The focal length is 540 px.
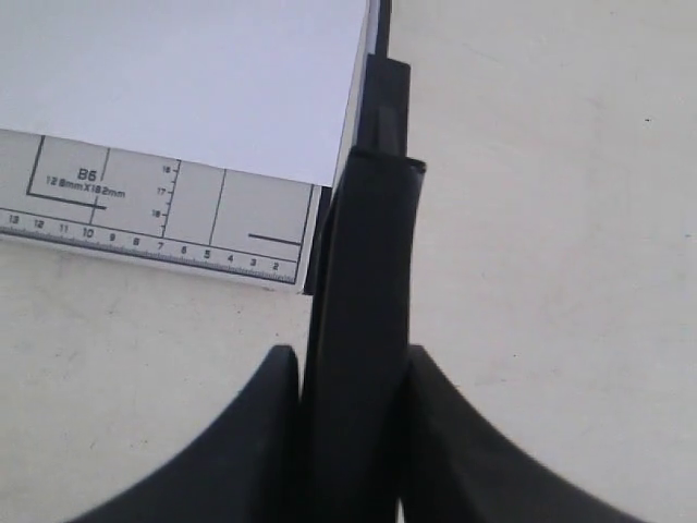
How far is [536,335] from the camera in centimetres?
28.8

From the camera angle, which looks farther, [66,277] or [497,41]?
[497,41]

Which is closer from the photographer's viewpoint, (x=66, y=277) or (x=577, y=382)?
(x=66, y=277)

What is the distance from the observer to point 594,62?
316 mm

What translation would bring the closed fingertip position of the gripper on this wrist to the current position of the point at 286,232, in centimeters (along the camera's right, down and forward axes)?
(-2.6, -3.4, 12.0)

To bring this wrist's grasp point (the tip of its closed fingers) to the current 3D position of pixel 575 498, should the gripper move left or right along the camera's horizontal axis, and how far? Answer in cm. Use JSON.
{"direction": "right", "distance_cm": 2.7}

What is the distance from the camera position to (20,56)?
236mm

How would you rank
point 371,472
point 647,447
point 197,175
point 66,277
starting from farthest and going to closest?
point 647,447 → point 66,277 → point 197,175 → point 371,472

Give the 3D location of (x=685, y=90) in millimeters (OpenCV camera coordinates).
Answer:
(200, -87, 321)

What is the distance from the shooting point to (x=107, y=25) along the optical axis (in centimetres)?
24.3

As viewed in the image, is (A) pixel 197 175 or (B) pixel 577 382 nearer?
(A) pixel 197 175

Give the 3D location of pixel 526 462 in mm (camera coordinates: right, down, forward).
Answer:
(24, 30, 73)

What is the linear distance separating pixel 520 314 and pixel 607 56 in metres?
0.16

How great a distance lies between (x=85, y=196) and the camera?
232 mm

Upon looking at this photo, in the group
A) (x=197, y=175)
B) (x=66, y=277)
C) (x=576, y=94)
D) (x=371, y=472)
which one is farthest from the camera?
(x=576, y=94)

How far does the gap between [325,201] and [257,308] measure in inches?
2.73

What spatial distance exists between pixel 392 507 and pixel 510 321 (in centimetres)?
21.6

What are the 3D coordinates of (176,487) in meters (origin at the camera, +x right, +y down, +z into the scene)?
(-0.021, 0.031, 0.066)

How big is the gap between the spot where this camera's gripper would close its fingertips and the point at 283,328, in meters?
0.16

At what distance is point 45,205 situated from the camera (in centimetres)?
23.0

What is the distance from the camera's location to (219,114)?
0.24 meters

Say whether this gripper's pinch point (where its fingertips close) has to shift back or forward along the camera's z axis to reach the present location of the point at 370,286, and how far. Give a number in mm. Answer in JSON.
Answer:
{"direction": "back", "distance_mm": 25}

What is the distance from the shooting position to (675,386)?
0.29 meters

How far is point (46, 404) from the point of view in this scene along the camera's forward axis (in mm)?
254

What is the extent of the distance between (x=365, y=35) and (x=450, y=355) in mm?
166

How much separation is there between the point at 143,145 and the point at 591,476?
0.905 ft
